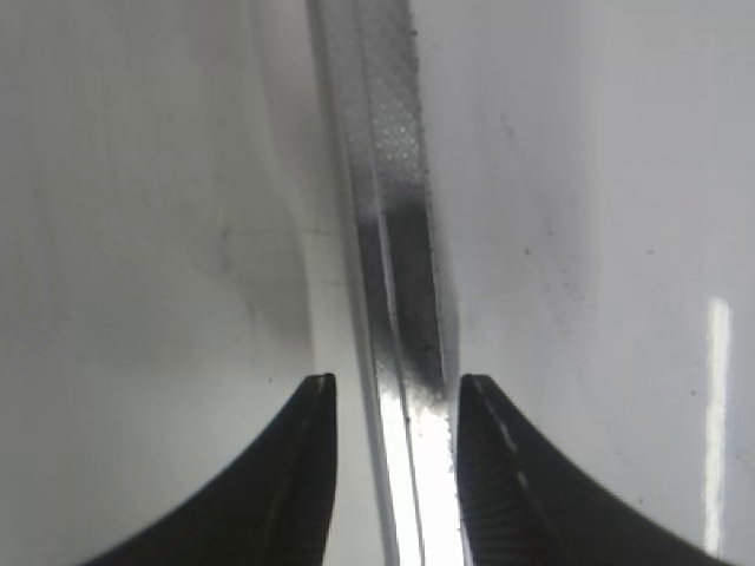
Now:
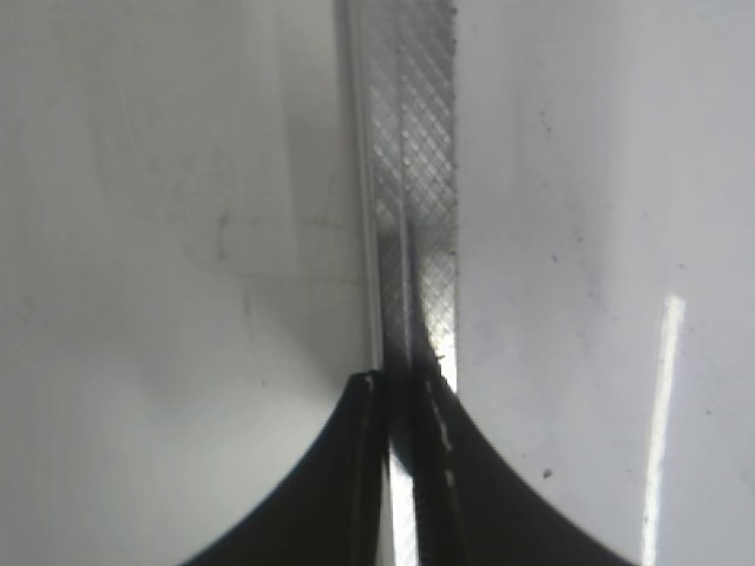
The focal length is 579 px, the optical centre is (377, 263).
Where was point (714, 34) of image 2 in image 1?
[663, 38]
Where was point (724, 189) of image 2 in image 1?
[688, 179]
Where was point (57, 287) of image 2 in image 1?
[82, 299]
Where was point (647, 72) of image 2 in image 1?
[602, 77]
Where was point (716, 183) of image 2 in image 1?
[679, 174]
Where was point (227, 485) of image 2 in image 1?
hidden
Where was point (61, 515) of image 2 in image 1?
[94, 507]
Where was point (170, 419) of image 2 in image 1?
[186, 415]
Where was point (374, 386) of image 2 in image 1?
on the gripper
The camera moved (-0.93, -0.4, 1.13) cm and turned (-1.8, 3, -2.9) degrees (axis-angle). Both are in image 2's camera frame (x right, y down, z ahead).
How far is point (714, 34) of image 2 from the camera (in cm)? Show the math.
Match in image 1: (663, 38)
Lens distortion: small
With the camera's turn undone = (663, 38) rotated by (1.8, -3, 2.9) degrees = (641, 37)
Shift in x = 641 - 714 = -73 px
Pixels from centre = 641 - 377 = 264 px
Depth = (focal length · move right - pixels from centre · move ahead) / shift = (579 · (-0.93) - 264 · 1.13) / (-73) = (-538.47 - 298.32) / (-73) = -836.79 / (-73) = 11.5 cm
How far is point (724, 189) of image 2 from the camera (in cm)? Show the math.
Match in image 1: (688, 179)
Lens distortion: small
With the camera's turn undone = (688, 179) rotated by (1.8, -3, 2.9) degrees = (655, 178)
Shift in x = 655 - 724 = -69 px
Pixels from centre = 655 - 377 = 278 px
Depth = (focal length · move right - pixels from centre · move ahead) / shift = (579 · (-0.93) - 278 · 1.13) / (-69) = (-538.47 - 314.14) / (-69) = -852.61 / (-69) = 12.4 cm
